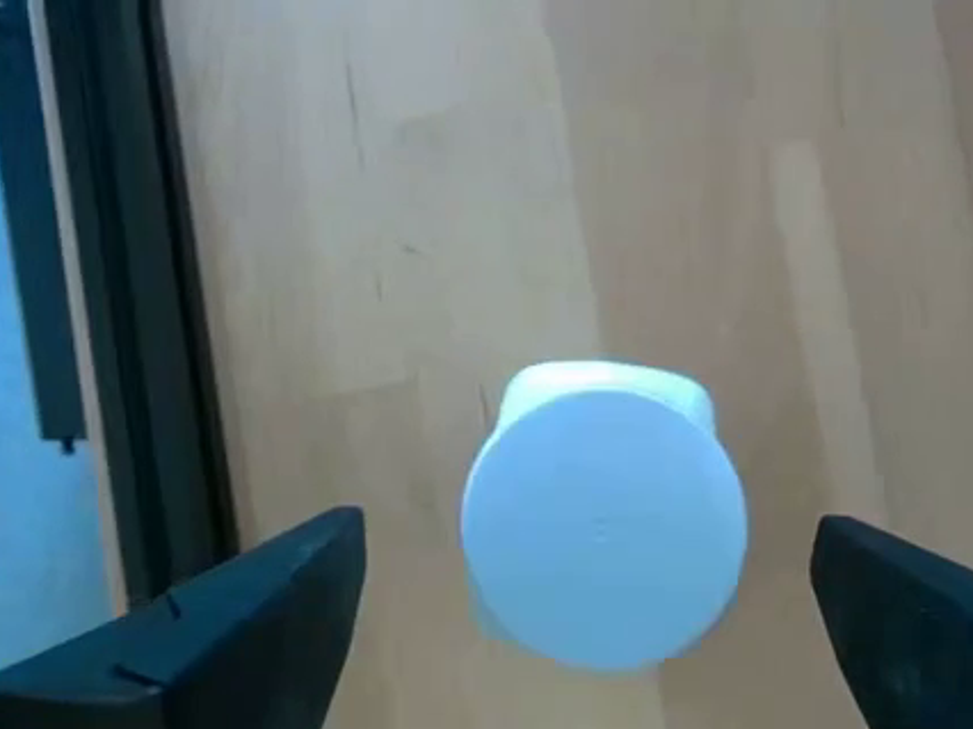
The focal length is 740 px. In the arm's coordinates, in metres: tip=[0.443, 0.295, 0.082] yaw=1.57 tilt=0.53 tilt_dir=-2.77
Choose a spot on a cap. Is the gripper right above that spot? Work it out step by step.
Cap: at (604, 515)
Spot straight below the gripper: (593, 546)
Offset right in the image ~ 0.003 m
Offset up in the image ~ 0.004 m
Image right, in the arm's axes = (cos(yaw), sin(yaw)) = (cos(1.57), sin(1.57)) = (0.001, 1.000)
Image up, in the arm's axes = (-sin(yaw), cos(yaw)) = (-1.000, 0.001)
Move = offset right * image right + offset up * image up = 0.003 * (0.001, 1.000) + 0.004 * (-1.000, 0.001) = (-0.004, 0.003) m
Target = tip + move = (0.443, 0.295) + (-0.004, 0.003) = (0.439, 0.298) m
Length of the move = sqrt((-0.004)**2 + 0.003**2) = 0.005 m
Lined up (within 0.02 m)? 0.005 < 0.02, so yes
